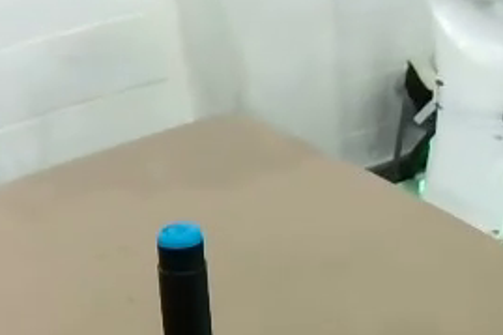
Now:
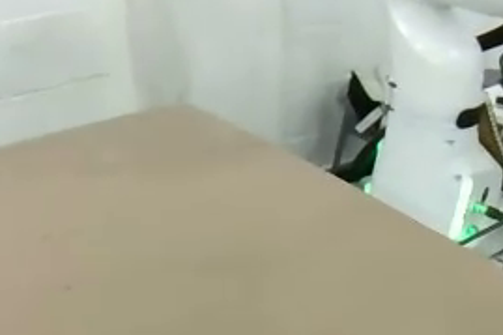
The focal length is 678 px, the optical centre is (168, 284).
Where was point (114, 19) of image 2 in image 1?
[167, 25]
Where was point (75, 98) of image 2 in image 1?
[133, 105]
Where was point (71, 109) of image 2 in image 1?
[130, 116]
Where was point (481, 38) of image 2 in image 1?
out of view
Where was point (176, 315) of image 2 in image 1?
[230, 326]
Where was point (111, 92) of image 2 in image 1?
[168, 97]
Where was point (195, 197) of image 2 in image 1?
[248, 207]
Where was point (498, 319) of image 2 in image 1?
out of view
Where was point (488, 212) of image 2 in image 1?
out of view
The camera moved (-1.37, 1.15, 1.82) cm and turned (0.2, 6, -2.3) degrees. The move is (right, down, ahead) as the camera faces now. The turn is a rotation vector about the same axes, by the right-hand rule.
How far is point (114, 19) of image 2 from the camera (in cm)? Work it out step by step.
Match in image 1: (167, 25)
Lens distortion: too large to triangulate
Estimated depth ≈ 169.1 cm
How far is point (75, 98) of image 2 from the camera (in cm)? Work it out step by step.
Match in image 1: (133, 105)
Lens distortion: too large to triangulate
Estimated depth ≈ 174.4 cm
